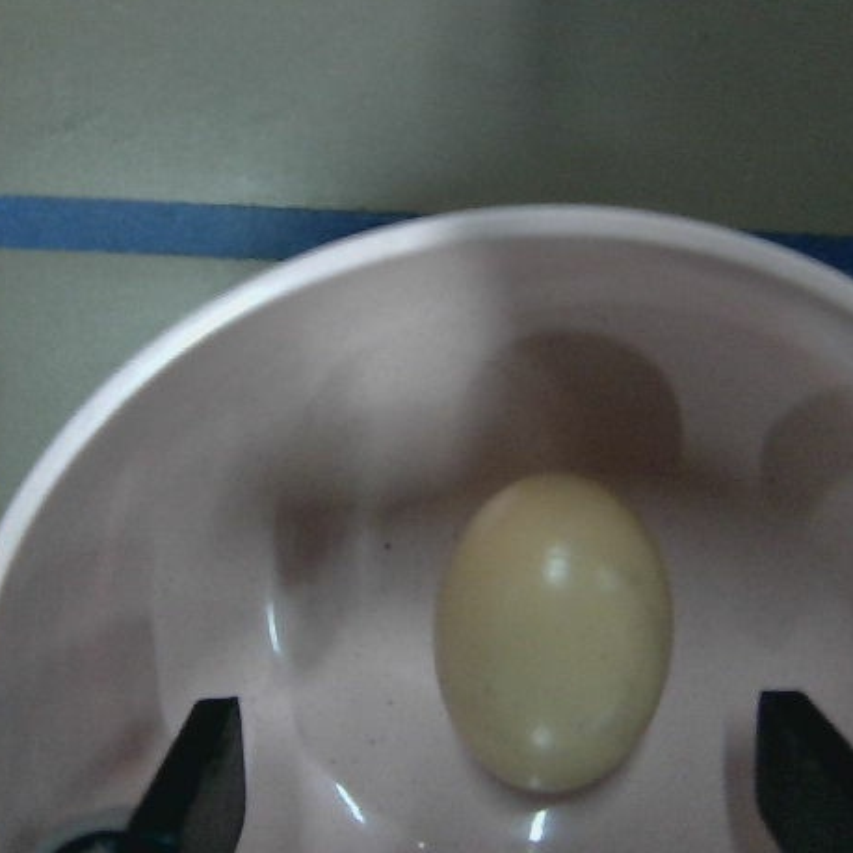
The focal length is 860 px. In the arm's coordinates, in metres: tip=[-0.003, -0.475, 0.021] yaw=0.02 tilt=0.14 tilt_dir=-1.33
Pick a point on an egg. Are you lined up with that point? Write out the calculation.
Egg: at (552, 630)
Spot straight below the gripper: (493, 718)
Gap right in the picture ≈ 0.009 m
Gap up in the picture ≈ 0.023 m
Picture right, in the arm's axes = (cos(yaw), sin(yaw)) = (cos(0.02), sin(0.02)) = (1.000, 0.020)
Picture up, in the arm's axes = (-sin(yaw), cos(yaw)) = (-0.020, 1.000)
Move = gap right * picture right + gap up * picture up = 0.009 * (1.000, 0.020) + 0.023 * (-0.020, 1.000) = (0.009, 0.023) m
Goal = tip + move = (-0.003, -0.475) + (0.009, 0.023) = (0.006, -0.452) m
Distance to move = sqrt(0.009^2 + 0.023^2) = 0.025 m
Lined up (within 0.02 m)? 0.025 >= 0.02, so no
